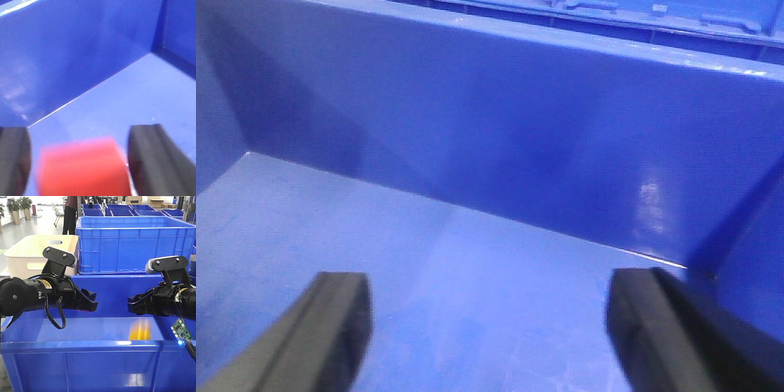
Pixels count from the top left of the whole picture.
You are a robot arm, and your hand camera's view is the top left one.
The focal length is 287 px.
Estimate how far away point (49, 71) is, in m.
0.363
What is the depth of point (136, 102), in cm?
40.6
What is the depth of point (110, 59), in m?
0.426
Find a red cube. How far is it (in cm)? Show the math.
Location: (82, 182)
Endpoints: (39, 191), (128, 179)
Size in pixels = sqrt((128 - 39)^2 + (191 - 179)^2) = 90 px
Actual size: about 3.3 cm
Depth = focal length * actual size / size in pixels = 287 * 3.3 / 90 = 10.5 cm
